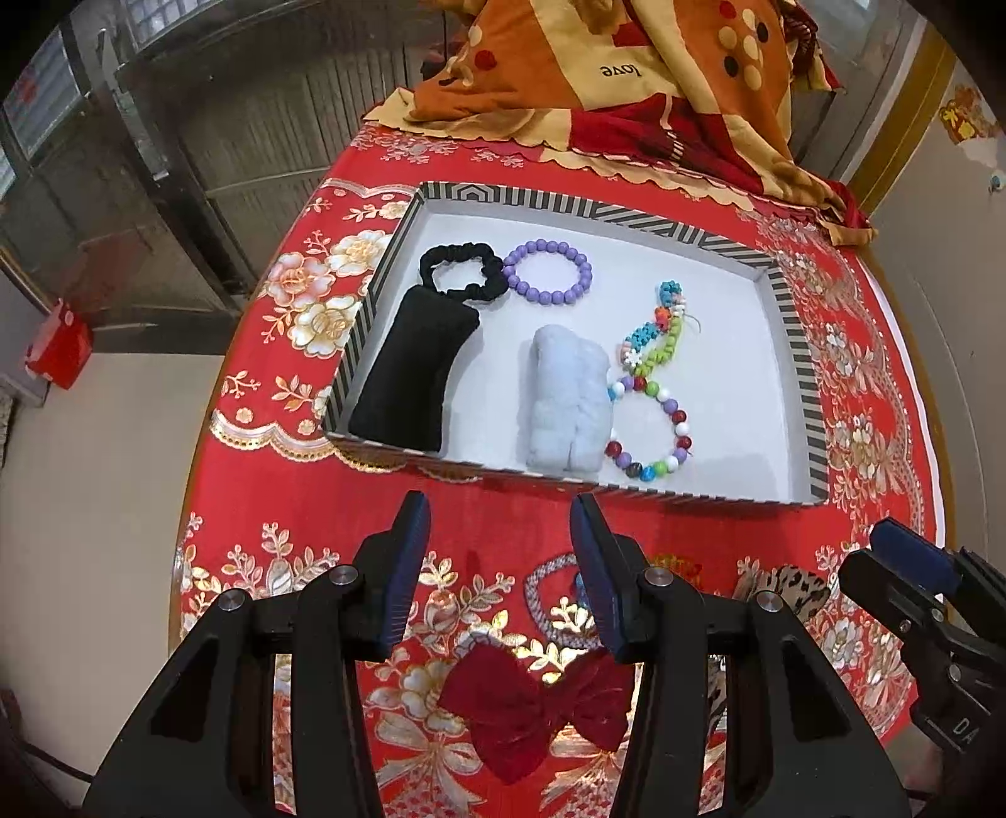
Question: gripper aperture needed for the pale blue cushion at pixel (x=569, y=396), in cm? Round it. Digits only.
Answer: 5

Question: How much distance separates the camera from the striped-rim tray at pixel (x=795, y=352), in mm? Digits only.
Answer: 247

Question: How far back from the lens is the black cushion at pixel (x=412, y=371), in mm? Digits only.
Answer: 215

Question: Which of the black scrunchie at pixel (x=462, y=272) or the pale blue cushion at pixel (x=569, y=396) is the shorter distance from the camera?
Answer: pale blue cushion

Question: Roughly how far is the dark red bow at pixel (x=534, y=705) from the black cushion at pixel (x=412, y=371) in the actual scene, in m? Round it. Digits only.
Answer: 0.20

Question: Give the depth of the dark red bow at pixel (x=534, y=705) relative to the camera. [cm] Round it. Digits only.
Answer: 16

